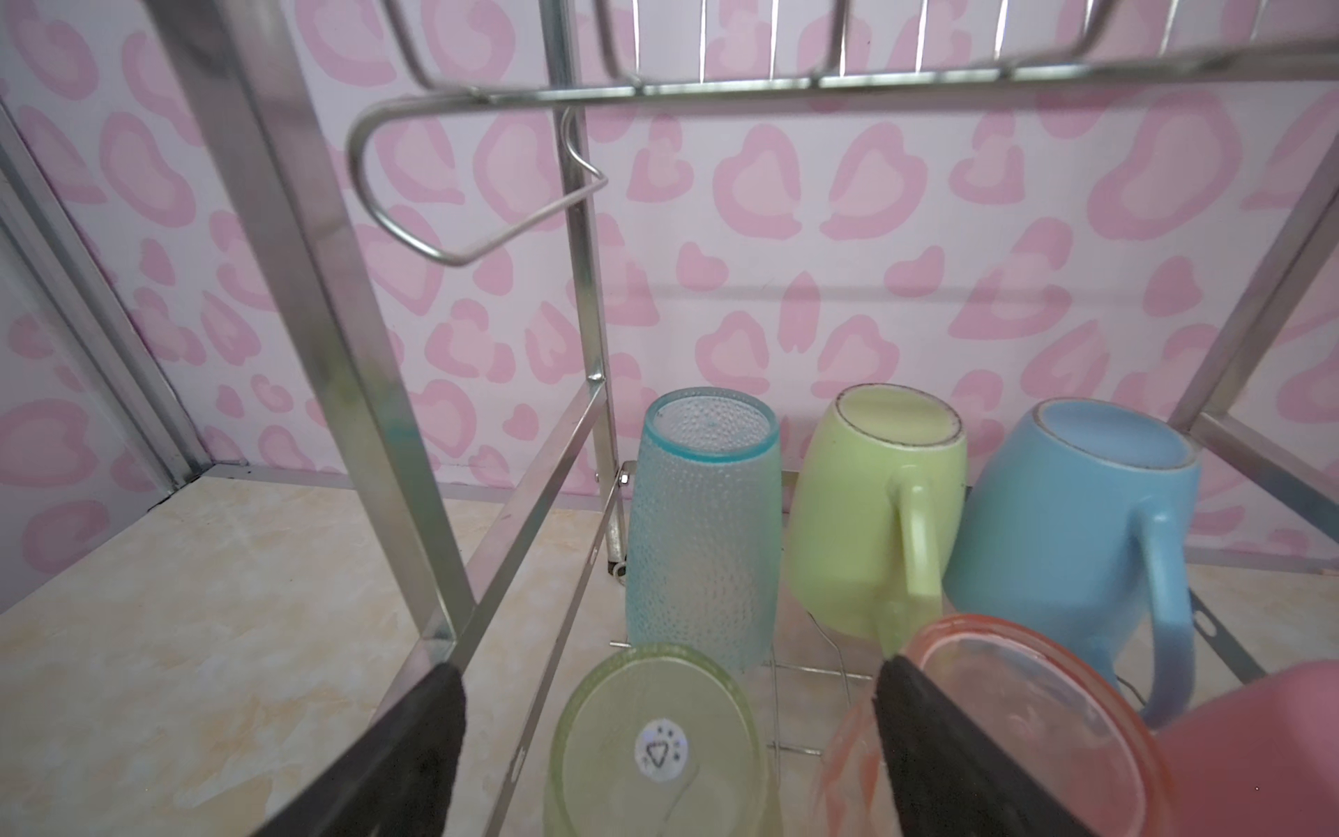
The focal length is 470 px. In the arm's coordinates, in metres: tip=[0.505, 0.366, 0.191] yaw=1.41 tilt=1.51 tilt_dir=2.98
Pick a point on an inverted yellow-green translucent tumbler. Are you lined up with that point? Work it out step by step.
Inverted yellow-green translucent tumbler: at (616, 724)
Where the gripper would land if lowered vertically: (666, 772)
Gap right in the image ~ -0.013 m
Gap up in the image ~ 0.011 m
Image right, in the arm's axes = (cos(yaw), sin(yaw)) = (cos(1.41), sin(1.41)) = (0.160, 0.987)
Image up, in the arm's axes = (-sin(yaw), cos(yaw)) = (-0.987, 0.160)
Move = gap right * image right + gap up * image up = -0.013 * (0.160, 0.987) + 0.011 * (-0.987, 0.160) = (-0.013, -0.011) m
Goal = tip + move = (0.505, 0.366) + (-0.013, -0.011) = (0.492, 0.355) m
Length of the move = sqrt((-0.013)**2 + (-0.011)**2) = 0.017 m
Lined up (within 0.02 m)? 0.017 < 0.02, so yes
